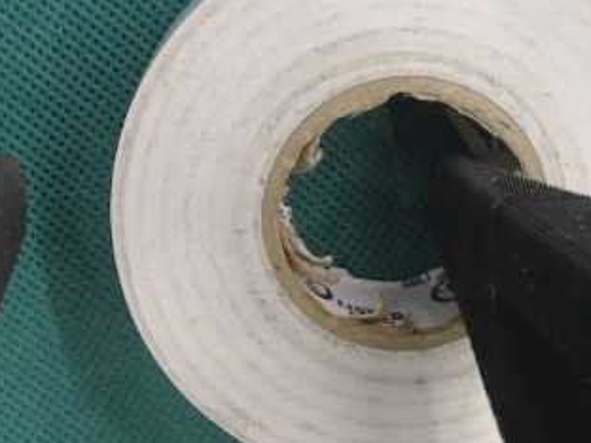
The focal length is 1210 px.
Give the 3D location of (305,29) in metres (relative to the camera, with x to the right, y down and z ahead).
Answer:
(0.001, -0.023, 0.147)

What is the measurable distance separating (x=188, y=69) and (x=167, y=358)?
37 mm

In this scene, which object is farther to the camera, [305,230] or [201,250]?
[305,230]

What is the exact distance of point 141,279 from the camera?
0.503 feet

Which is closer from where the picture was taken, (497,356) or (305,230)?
(497,356)

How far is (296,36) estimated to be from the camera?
0.481ft

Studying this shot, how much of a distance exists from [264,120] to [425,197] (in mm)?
32

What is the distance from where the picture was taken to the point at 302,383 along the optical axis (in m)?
0.16

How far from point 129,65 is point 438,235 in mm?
49

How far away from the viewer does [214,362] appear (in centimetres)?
15.6

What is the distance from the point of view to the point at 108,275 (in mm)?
176

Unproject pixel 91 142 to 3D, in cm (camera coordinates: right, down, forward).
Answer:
(-2.9, -1.1, 17.0)

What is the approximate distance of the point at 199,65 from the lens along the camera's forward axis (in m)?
0.15

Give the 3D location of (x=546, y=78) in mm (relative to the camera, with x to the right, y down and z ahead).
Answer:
(31, -18, 150)

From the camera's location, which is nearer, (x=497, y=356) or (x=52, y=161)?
(x=497, y=356)

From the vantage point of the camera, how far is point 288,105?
14.9 cm

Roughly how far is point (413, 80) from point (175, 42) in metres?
0.03

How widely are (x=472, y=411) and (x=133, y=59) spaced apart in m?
0.07

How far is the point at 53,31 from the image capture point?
166mm

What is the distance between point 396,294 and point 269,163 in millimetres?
28

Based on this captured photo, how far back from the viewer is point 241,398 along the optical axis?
15.7cm
